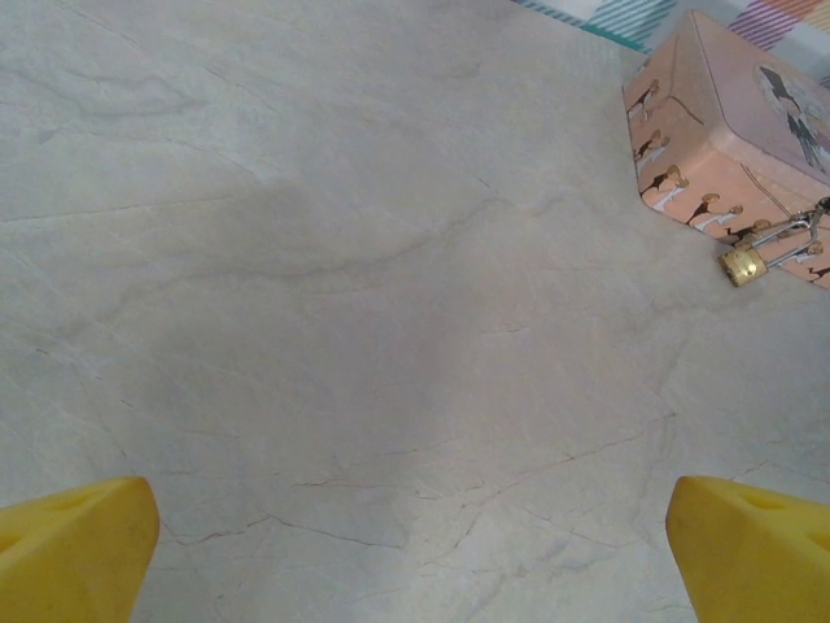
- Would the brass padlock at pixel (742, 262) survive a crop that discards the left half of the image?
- Yes
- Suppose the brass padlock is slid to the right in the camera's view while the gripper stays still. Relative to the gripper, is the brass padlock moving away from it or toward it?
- Away from it
